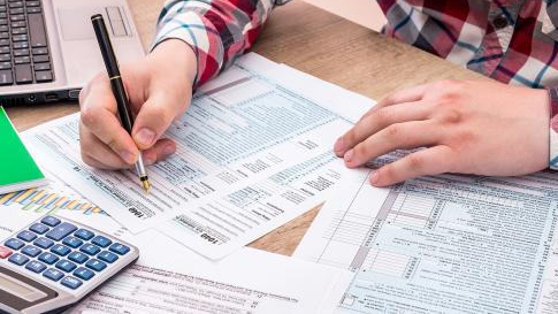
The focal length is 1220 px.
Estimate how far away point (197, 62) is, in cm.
98.5
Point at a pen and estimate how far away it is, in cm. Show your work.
Position in the image: (119, 90)
Edges: (98, 14), (146, 191)
Apparent span = √((146 − 98)² + (191 − 14)²) = 183 px
Actual span ≈ 13.6 cm
Distance from the camera = focal length × actual span / apparent span = 1220 × 13.6 / 183 = 90.7 cm
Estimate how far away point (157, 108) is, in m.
0.895
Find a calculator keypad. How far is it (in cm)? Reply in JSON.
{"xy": [60, 252], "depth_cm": 79.8}
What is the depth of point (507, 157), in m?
0.869
